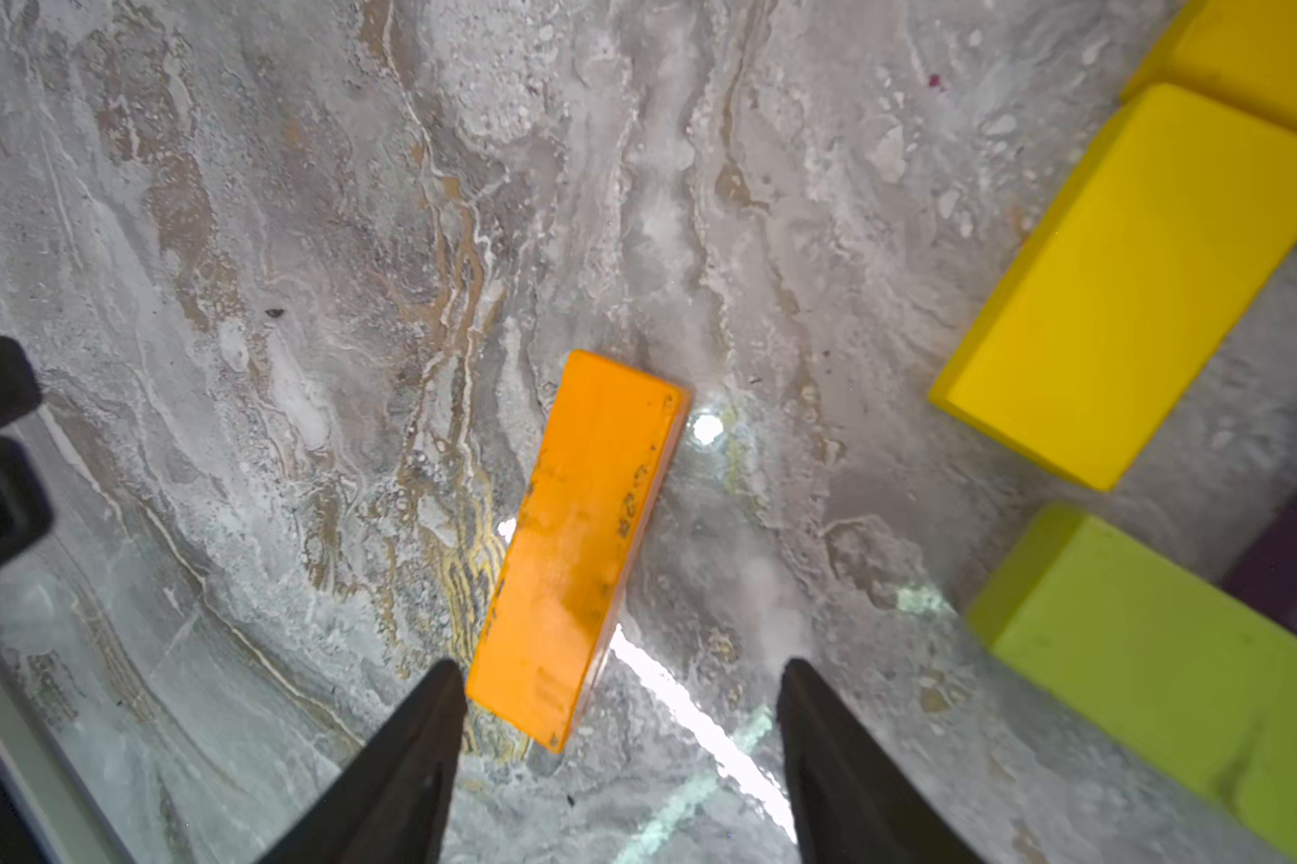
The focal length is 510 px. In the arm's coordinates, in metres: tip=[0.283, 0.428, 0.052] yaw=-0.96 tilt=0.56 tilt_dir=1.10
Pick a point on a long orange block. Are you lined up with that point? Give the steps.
Long orange block: pixel (579, 543)
Going straight down, the gripper lands at: (658, 618)
Error right in the image ≈ -0.016 m
Error up in the image ≈ 0.020 m
Image right, in the arm's axes = (cos(yaw), sin(yaw)) = (cos(-0.96), sin(-0.96)) = (0.574, -0.819)
Image up, in the arm's axes = (-sin(yaw), cos(yaw)) = (0.819, 0.574)
Move = error right * image right + error up * image up = -0.016 * (0.574, -0.819) + 0.020 * (0.819, 0.574) = (0.007, 0.025) m
Target = tip + move = (0.283, 0.428) + (0.007, 0.025) = (0.290, 0.453) m
Distance to move = sqrt(0.007^2 + 0.025^2) = 0.026 m
Lined up (within 0.02 m)? 0.026 >= 0.02, so no
